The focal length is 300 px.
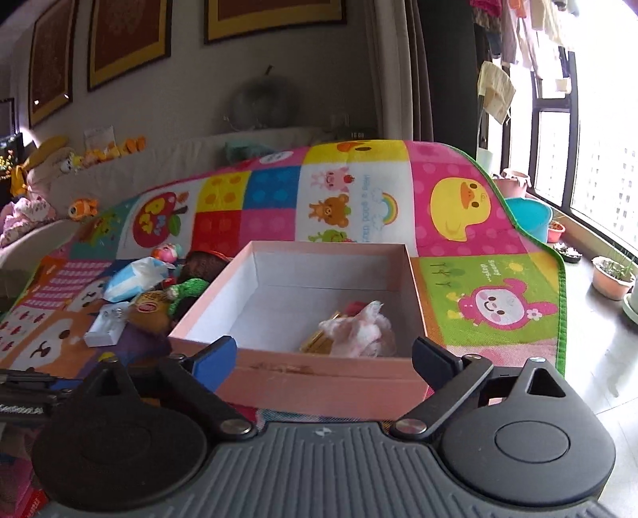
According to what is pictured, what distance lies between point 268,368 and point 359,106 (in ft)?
4.146

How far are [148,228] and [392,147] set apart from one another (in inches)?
20.30

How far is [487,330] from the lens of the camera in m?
0.298

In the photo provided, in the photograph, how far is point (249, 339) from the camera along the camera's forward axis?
303 mm

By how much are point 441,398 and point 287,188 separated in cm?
48.6

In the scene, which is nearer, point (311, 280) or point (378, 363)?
point (378, 363)

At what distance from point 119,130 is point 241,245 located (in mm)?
1526

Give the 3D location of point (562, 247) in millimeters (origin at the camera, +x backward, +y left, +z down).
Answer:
(-1627, -1704, -166)

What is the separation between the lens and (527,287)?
0.347 meters

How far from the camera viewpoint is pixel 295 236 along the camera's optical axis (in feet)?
1.621

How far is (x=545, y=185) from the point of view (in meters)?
2.231

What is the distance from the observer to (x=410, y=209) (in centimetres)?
48.0

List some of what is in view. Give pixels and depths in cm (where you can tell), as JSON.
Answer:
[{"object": "small pink toy", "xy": [167, 252], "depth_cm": 45.6}, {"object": "blue bucket", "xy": [527, 217], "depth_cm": 99.2}, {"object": "gold packet", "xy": [319, 343]}, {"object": "box", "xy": [319, 375], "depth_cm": 19.4}]

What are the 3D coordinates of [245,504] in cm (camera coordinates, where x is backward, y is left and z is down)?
(-3.4, 1.2, 3.6)

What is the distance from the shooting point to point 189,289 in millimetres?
301

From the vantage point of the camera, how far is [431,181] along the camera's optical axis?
481 mm

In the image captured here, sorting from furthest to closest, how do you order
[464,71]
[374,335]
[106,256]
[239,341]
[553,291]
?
[464,71]
[106,256]
[553,291]
[239,341]
[374,335]

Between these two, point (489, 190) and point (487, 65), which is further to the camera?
point (487, 65)
